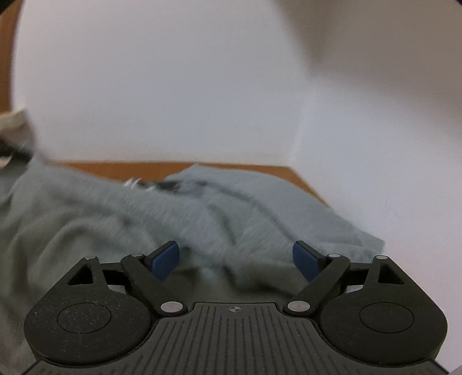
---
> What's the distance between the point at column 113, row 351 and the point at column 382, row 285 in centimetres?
8.5 centimeters
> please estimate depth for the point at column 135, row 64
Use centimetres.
25.1 centimeters
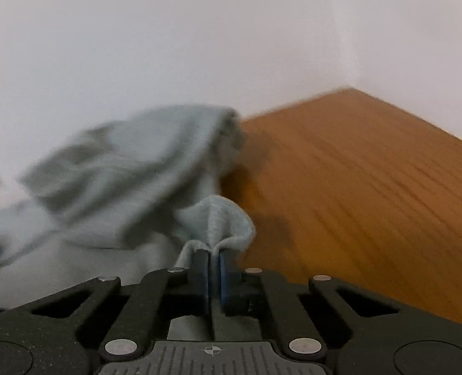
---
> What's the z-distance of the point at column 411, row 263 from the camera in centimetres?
20.6 centimeters
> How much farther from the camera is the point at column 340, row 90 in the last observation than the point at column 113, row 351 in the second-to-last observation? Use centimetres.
43.2 centimeters
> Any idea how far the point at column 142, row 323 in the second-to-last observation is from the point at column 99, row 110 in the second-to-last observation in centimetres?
34.3 centimeters
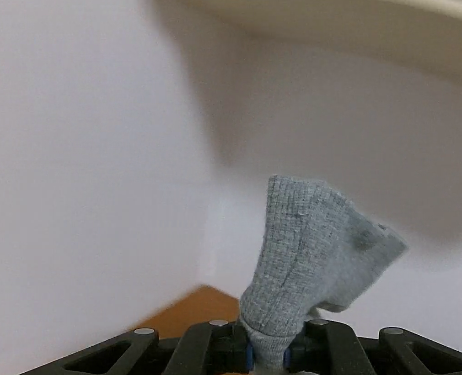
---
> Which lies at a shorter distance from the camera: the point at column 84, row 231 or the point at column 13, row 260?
the point at column 13, row 260
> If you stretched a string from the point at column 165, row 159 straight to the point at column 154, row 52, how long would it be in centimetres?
11.8 centimeters
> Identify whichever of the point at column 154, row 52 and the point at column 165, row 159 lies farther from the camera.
the point at column 165, row 159
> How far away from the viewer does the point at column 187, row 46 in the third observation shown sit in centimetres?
34.1 centimeters
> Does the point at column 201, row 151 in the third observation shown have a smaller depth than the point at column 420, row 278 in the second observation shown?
no
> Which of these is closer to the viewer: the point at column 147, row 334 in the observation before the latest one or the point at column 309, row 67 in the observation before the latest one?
the point at column 147, row 334 in the observation before the latest one
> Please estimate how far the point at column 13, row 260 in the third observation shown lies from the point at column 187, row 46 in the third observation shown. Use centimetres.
26.8 centimeters
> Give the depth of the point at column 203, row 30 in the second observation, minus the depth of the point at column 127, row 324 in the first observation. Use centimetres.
32.2 centimeters
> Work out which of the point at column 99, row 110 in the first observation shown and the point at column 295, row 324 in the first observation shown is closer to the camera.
the point at column 295, row 324 in the first observation shown
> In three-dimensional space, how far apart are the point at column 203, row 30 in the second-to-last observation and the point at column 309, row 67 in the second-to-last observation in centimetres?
16.7 centimeters
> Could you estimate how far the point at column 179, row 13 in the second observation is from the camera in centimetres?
34.6 centimeters
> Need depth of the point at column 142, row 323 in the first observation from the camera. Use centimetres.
4.6 centimeters
